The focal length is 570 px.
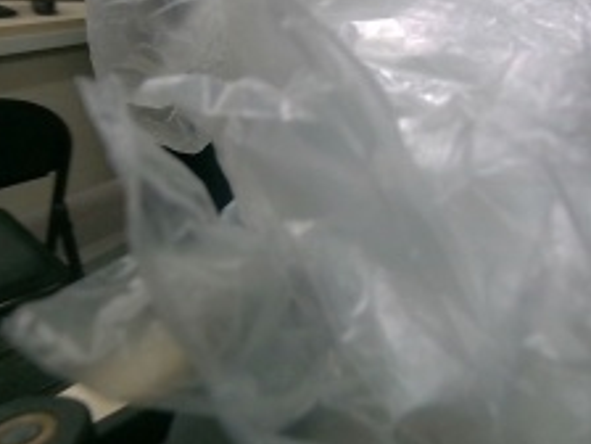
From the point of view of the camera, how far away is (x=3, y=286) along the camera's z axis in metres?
1.11

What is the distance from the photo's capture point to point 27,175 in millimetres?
1057

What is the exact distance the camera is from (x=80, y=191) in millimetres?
1962

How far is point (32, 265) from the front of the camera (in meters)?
1.18

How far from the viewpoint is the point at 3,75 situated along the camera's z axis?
5.360ft

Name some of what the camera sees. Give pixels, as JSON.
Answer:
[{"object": "plastic bag", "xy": [426, 191]}]

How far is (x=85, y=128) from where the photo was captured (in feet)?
6.20

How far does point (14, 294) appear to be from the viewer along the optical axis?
3.645 ft

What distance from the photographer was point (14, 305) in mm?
1113
